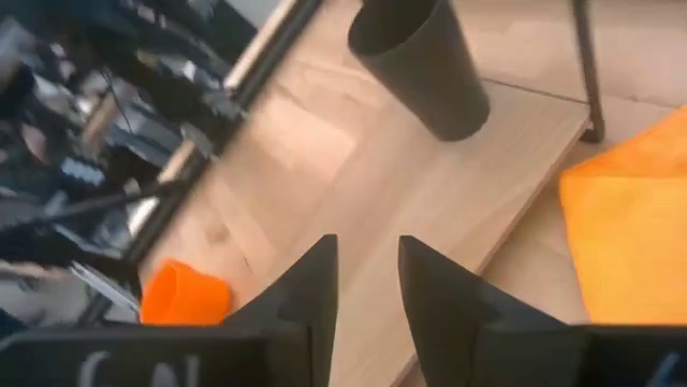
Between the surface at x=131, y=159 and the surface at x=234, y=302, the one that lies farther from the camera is the surface at x=131, y=159.
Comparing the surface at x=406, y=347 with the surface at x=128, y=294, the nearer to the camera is the surface at x=406, y=347.
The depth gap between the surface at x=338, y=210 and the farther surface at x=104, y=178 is 143.7cm.
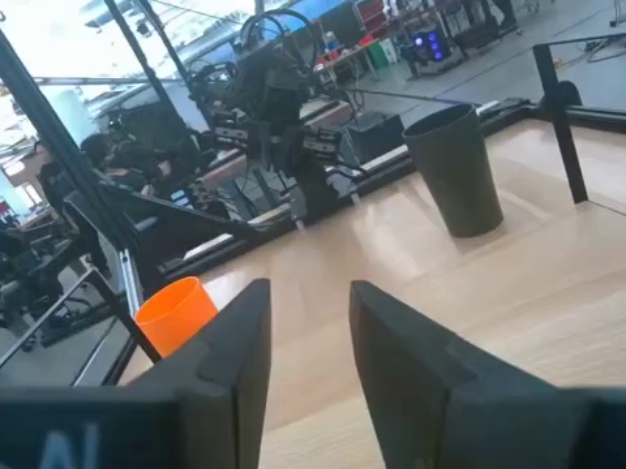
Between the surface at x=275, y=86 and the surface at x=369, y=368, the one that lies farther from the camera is the surface at x=275, y=86.
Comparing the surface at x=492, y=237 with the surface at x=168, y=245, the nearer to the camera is the surface at x=492, y=237.
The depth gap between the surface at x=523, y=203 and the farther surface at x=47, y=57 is 321.8cm.
